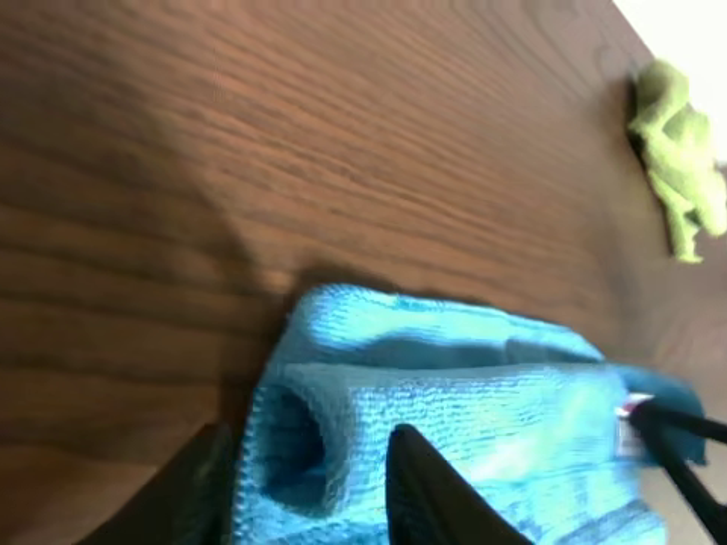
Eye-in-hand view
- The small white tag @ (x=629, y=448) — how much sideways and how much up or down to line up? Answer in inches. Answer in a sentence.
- I'd say 7.2 in to the right and 5.4 in down.
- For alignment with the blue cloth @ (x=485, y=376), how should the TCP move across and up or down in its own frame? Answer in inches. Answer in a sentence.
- To center the blue cloth @ (x=485, y=376) on the tool axis, the gripper moves 2.5 in to the right and 1.4 in down.
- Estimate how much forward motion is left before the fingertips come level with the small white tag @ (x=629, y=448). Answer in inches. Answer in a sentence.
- It's 5.2 in.
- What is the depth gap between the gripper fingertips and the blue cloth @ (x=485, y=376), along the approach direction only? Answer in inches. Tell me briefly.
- 2.7 in in the pointing direction.
